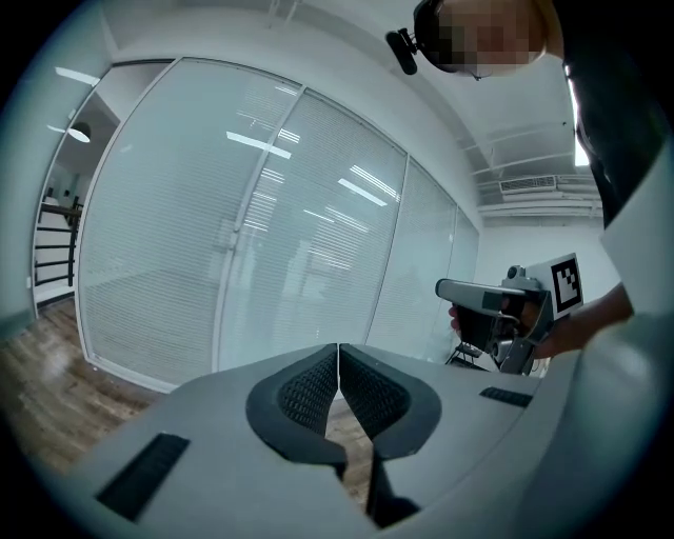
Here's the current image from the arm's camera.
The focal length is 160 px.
Between the point at <453, 160> and the point at <348, 302>, what's the distance? Use cm. Digits only.
223.3
Looking from the camera, how much further away is the point at <461, 242> than the point at <397, 175>? Use cm. Digits only.
63.5
Estimate the distance from the camera to the point at <453, 160>. Use cm. Digits only.
155.4
how far between the point at <384, 270> and the point at <397, 175>
Use cm. Digits only.
77.3
i need the depth for the point at <384, 270>
Use cm. Digits only.
116.4
